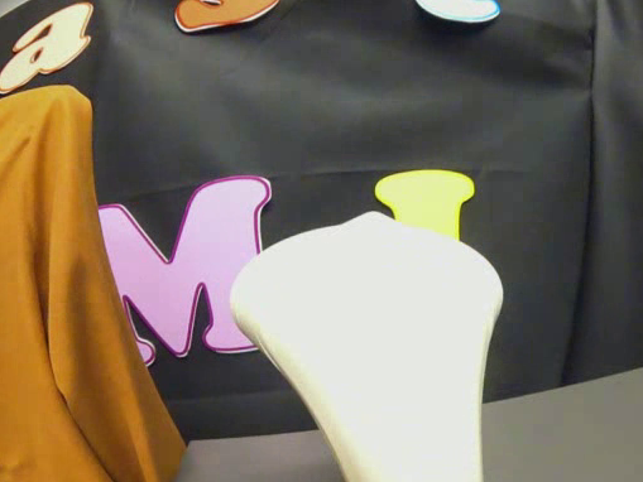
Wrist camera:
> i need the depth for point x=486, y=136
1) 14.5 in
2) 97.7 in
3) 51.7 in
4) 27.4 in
4
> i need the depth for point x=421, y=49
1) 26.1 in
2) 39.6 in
1
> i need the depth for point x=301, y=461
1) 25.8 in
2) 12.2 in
2
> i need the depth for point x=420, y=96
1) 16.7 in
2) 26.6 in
2
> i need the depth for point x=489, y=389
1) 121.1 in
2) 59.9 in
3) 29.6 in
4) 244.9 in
3
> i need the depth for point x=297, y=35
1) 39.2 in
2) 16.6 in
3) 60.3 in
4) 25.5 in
4
